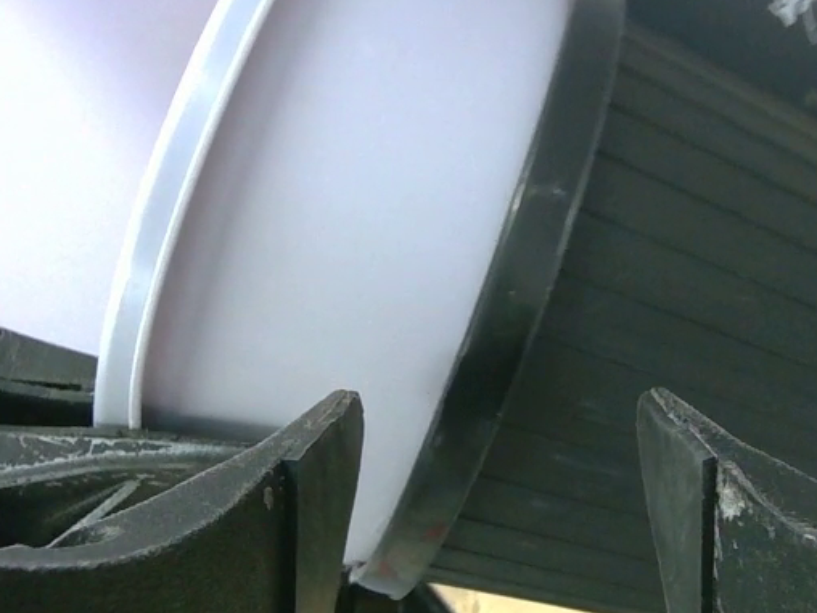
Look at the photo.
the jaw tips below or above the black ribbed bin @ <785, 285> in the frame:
below
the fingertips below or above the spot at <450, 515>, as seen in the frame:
above
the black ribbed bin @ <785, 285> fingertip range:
3.8 inches
